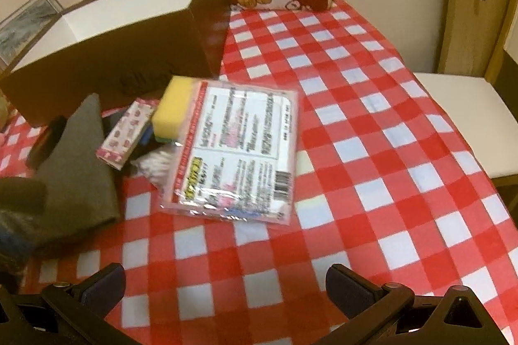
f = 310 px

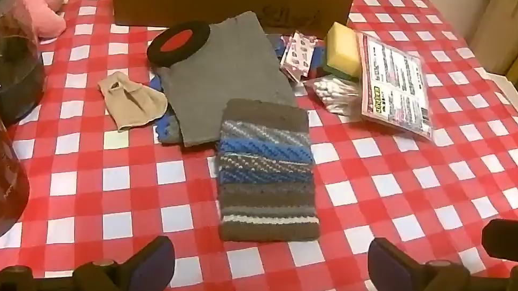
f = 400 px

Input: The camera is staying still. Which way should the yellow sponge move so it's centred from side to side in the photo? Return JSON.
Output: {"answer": "left"}
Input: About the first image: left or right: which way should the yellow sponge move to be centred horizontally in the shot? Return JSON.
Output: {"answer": "right"}
